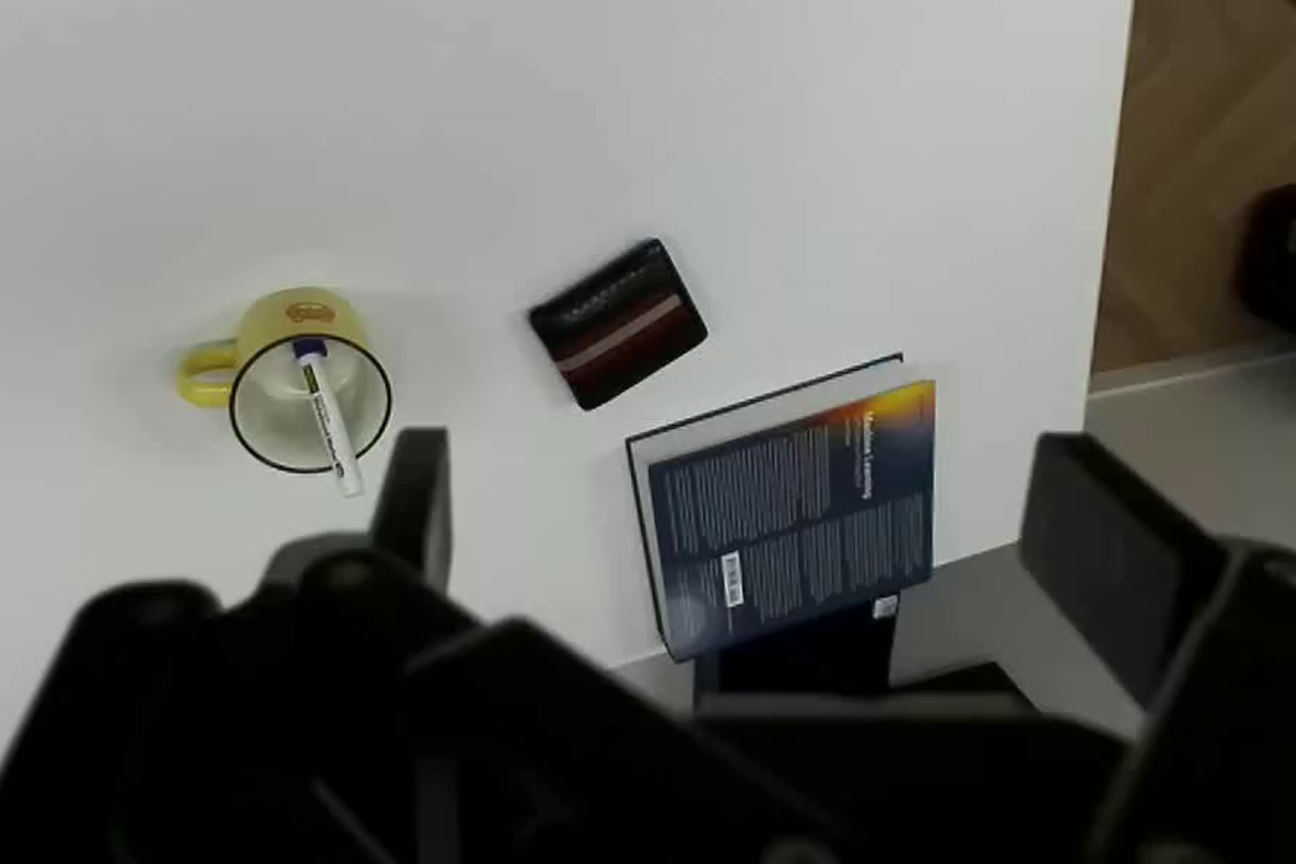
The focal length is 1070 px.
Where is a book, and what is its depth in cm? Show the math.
Location: (781, 481)
Endpoints: (644, 552), (932, 463)
Span in pixels = sqrt((932 - 644)^2 + (552 - 463)^2) = 301 px
Actual span ≈ 24.8 cm
Depth = focal length * actual span / span in pixels = 1070 * 24.8 / 301 = 88.2 cm
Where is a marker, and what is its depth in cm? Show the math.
Location: (312, 353)
Endpoints: (306, 339), (349, 495)
Span in pixels = sqrt((349 - 306)^2 + (495 - 339)^2) = 162 px
Actual span ≈ 10.2 cm
Depth = focal length * actual span / span in pixels = 1070 * 10.2 / 162 = 67.4 cm
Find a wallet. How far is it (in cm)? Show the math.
Location: (618, 327)
Endpoints: (555, 363), (685, 286)
Span in pixels = sqrt((685 - 555)^2 + (363 - 286)^2) = 151 px
Actual span ≈ 10.6 cm
Depth = focal length * actual span / span in pixels = 1070 * 10.6 / 151 = 75.1 cm
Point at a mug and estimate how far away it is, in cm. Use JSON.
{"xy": [240, 375], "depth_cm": 62.7}
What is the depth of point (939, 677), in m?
1.259
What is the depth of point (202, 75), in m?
0.627
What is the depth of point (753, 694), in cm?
106.8
